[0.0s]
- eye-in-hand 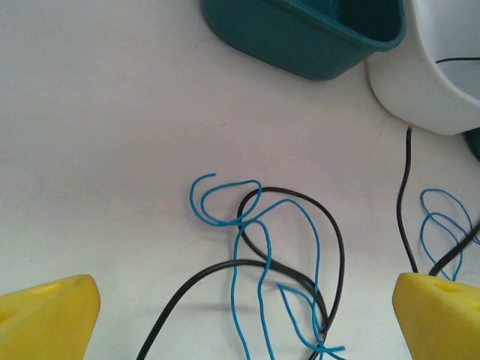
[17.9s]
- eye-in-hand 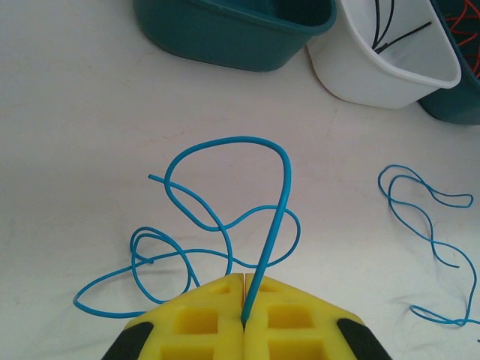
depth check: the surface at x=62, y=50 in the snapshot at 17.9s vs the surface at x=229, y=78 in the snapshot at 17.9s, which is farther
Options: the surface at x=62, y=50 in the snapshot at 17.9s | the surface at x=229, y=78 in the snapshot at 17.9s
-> the surface at x=229, y=78 in the snapshot at 17.9s
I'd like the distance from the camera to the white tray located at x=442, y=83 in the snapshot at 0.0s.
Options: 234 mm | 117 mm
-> 234 mm
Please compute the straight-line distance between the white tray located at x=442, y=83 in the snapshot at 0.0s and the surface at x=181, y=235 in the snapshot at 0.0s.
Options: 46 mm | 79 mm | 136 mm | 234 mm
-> 234 mm
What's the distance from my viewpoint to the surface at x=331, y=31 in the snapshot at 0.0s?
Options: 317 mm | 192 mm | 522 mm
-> 192 mm
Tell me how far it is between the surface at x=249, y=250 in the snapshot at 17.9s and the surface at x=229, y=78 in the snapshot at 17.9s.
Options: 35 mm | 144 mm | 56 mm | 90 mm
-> 144 mm
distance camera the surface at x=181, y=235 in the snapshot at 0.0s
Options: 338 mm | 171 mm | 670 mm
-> 171 mm
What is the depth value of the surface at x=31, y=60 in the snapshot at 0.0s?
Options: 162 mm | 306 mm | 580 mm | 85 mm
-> 162 mm
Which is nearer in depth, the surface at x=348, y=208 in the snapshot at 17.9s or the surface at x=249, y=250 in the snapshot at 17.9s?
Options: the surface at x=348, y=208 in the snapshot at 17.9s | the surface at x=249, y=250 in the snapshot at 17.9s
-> the surface at x=249, y=250 in the snapshot at 17.9s
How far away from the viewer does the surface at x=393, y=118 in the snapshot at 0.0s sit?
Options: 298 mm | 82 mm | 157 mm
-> 298 mm
